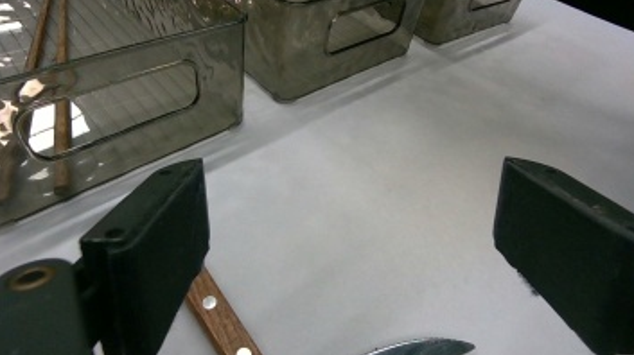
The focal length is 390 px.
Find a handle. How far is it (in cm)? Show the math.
Pixel: (221, 325)
Edge pixels: (209, 334), (236, 317)
Size in pixels = sqrt((236 - 209)**2 + (334 - 317)**2) = 32 px
Real size ~ 1.2 cm
Distance from the camera = focal length * real size / size in pixels = 390 * 1.2 / 32 = 14.6 cm
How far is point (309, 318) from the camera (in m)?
0.176
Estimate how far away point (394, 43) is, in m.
0.334
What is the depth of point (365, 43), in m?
0.304
